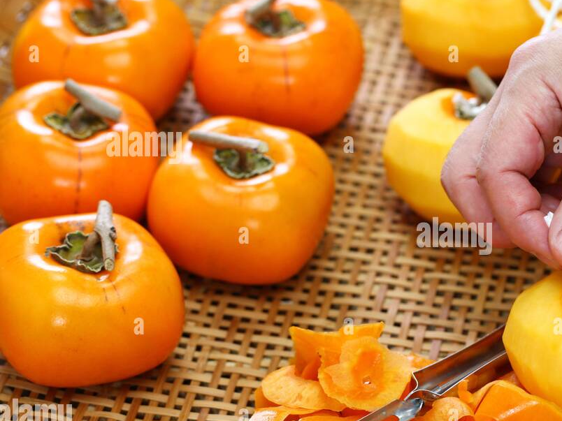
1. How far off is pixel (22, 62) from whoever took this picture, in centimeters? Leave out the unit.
65.9
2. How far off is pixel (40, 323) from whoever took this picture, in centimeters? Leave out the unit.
54.5
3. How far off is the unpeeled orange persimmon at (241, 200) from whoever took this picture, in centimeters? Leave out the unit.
59.9
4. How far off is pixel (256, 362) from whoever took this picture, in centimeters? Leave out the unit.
59.7
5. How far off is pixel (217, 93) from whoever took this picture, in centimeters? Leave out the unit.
66.6
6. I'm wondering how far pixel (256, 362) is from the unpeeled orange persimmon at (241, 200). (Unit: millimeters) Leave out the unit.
67
